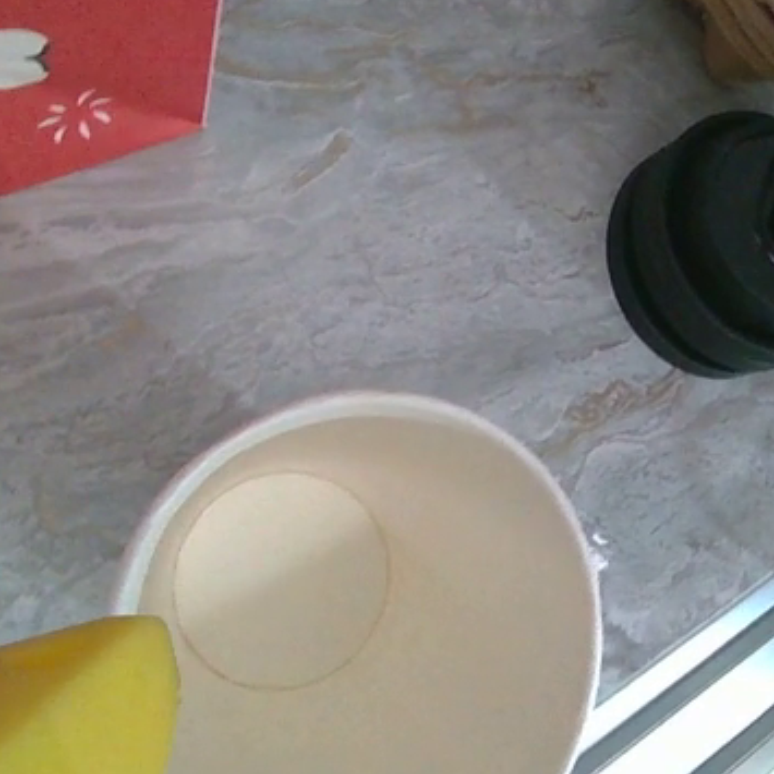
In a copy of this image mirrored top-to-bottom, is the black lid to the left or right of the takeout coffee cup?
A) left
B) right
B) right
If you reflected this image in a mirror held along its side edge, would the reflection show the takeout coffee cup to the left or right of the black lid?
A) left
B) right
B) right
